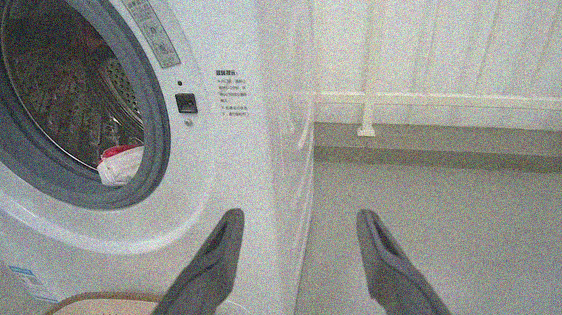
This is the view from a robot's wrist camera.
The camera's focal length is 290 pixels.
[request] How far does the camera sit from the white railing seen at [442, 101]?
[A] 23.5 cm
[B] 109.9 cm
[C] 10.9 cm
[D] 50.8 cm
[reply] [B] 109.9 cm
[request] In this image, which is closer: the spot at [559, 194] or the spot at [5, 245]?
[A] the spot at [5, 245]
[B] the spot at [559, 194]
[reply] [A] the spot at [5, 245]
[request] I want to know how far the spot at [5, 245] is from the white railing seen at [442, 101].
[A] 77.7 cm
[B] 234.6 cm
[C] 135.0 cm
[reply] [C] 135.0 cm
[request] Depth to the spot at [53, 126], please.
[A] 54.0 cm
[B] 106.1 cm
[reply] [A] 54.0 cm
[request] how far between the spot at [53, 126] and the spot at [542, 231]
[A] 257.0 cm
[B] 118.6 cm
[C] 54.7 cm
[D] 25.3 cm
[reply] [B] 118.6 cm
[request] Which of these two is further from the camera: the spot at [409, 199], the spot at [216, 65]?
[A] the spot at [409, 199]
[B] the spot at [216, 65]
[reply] [A] the spot at [409, 199]
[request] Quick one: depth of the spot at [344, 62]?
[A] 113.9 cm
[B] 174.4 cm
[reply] [A] 113.9 cm
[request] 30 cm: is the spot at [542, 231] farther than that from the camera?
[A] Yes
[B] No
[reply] [A] Yes
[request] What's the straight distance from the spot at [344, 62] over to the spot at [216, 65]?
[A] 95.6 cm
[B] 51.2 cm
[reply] [A] 95.6 cm
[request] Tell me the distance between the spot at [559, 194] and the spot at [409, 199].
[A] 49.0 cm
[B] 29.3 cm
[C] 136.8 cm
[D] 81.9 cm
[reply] [A] 49.0 cm
